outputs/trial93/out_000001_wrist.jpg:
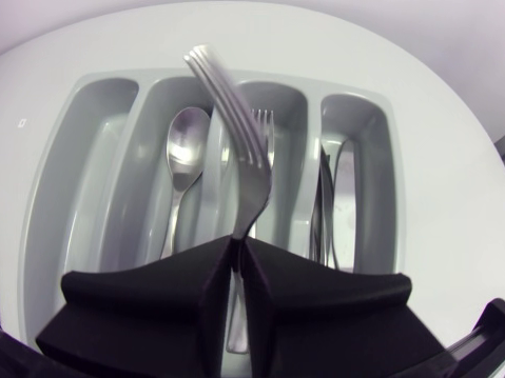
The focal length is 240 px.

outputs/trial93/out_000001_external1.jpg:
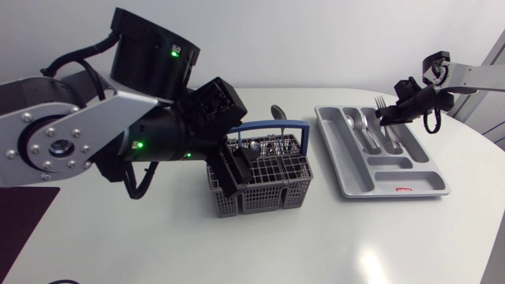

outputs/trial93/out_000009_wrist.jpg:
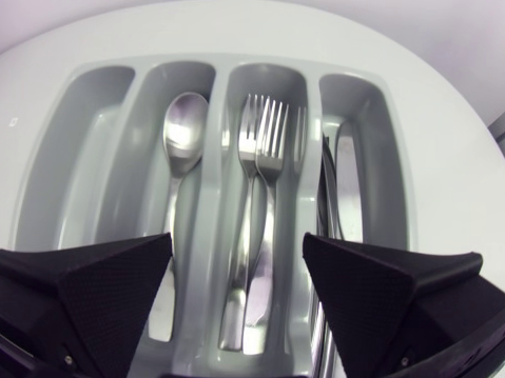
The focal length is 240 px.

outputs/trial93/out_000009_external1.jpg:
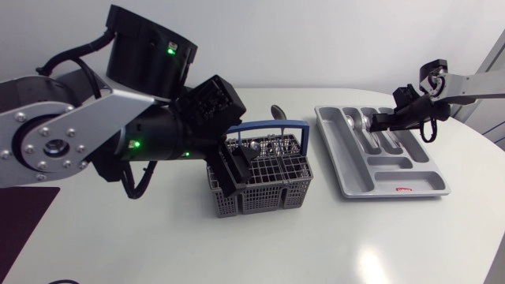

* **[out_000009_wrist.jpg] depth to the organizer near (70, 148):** 17 cm
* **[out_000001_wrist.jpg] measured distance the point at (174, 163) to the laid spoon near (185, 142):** 2 cm
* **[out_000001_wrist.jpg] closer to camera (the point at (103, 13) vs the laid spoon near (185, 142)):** the laid spoon near (185, 142)
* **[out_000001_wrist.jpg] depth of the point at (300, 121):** 17 cm
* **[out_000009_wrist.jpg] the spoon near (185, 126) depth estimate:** 18 cm
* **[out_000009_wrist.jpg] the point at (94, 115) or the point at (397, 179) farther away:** the point at (94, 115)
